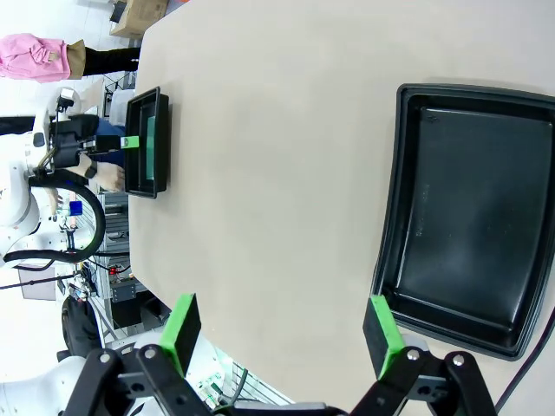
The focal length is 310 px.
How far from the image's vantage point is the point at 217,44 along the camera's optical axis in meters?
0.408

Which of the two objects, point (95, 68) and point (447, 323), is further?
point (95, 68)

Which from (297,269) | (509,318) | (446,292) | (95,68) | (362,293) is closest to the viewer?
(509,318)

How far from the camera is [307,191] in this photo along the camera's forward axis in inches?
12.70

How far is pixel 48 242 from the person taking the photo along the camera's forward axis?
129.5 cm

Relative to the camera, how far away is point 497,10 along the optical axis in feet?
0.545

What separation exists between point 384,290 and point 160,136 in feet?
1.418

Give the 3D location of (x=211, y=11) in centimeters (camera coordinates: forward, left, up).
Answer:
(41.4, 10.6, 32.9)

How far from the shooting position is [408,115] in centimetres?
21.8

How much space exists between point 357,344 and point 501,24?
1.082 feet

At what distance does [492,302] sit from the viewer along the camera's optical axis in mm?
200

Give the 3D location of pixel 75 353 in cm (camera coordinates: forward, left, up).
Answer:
(141.7, 118.5, -80.4)

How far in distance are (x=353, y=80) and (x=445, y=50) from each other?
0.094 meters

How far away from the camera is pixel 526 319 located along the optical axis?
162 millimetres

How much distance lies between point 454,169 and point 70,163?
59.1cm

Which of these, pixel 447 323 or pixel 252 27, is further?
pixel 252 27

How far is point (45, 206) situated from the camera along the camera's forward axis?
1909 millimetres
